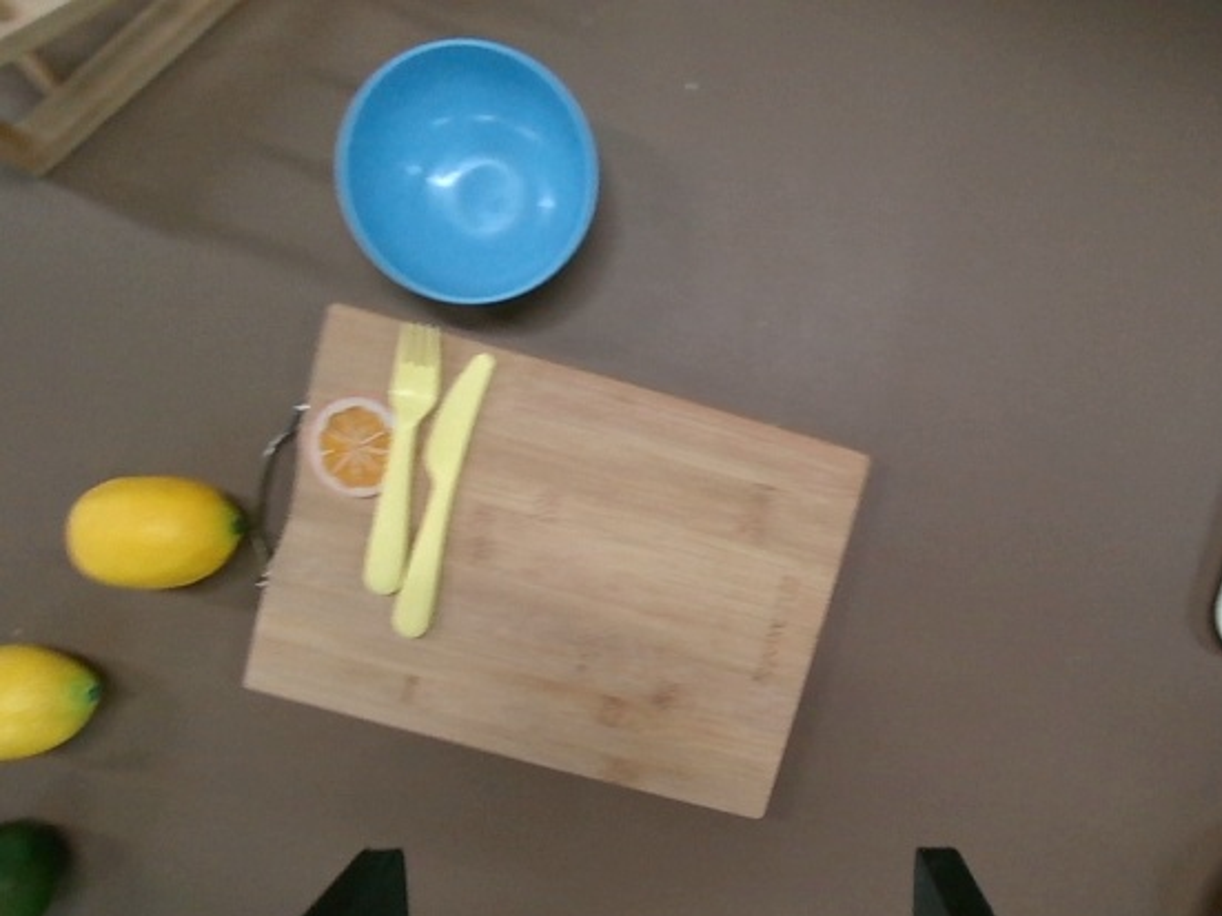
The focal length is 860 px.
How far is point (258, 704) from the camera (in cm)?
52.7
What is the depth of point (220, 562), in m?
0.492
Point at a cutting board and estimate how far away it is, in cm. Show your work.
Pixel: (555, 555)
Edges: (294, 494), (815, 638)
Size in the image = sqrt((815 - 294)^2 + (638 - 494)^2) = 541 px
Physical size ≈ 32.2 cm
Distance = focal length * physical size / size in the image = 860 * 32.2 / 541 = 51.2 cm
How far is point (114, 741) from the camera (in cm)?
52.5
